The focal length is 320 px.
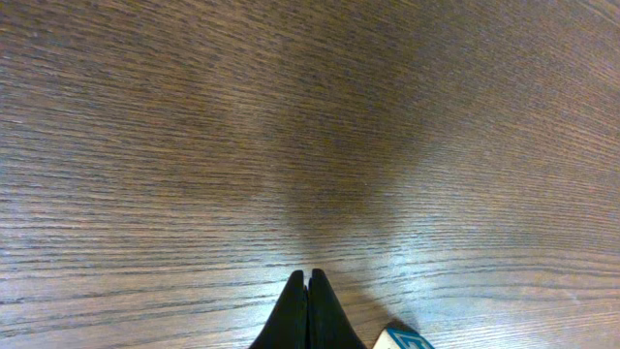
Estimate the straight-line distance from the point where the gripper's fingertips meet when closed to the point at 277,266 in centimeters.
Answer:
3.2

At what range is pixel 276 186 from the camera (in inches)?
4.52

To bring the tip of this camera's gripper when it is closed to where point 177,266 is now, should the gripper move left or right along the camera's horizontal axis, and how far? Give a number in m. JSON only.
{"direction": "left", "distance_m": 0.045}

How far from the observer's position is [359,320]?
15.0 cm

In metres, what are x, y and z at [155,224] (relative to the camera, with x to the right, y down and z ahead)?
(-0.051, 0.016, 0.102)

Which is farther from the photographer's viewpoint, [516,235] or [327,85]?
[516,235]

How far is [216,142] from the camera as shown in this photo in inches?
4.04

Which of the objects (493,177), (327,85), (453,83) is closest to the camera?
(327,85)

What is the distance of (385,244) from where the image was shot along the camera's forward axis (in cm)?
14.3

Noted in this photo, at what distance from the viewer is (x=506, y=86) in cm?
14.6

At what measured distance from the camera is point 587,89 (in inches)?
6.67

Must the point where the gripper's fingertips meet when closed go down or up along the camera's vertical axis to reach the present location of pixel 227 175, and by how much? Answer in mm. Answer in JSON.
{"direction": "up", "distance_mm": 34}

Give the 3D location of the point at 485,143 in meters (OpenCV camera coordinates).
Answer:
(0.084, -0.015, 0.150)

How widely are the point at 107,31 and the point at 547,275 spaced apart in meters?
0.27

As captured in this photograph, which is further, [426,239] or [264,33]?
[426,239]

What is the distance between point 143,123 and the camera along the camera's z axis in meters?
0.09

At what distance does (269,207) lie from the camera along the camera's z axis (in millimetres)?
116

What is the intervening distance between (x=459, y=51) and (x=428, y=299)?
0.401 feet

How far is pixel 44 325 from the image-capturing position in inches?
3.84

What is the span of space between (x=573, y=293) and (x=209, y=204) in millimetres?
267

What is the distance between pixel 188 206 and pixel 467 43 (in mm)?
128

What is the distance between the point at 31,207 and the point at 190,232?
44 millimetres

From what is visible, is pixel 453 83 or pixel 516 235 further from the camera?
pixel 516 235

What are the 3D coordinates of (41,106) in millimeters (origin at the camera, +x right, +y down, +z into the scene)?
(-72, -18, 83)

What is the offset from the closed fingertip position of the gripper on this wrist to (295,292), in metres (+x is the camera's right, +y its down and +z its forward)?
(-0.003, -0.005, -0.018)

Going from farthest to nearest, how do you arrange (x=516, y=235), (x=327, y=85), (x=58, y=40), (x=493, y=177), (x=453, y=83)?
(x=516, y=235) → (x=493, y=177) → (x=453, y=83) → (x=327, y=85) → (x=58, y=40)

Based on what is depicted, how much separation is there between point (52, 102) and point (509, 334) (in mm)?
269
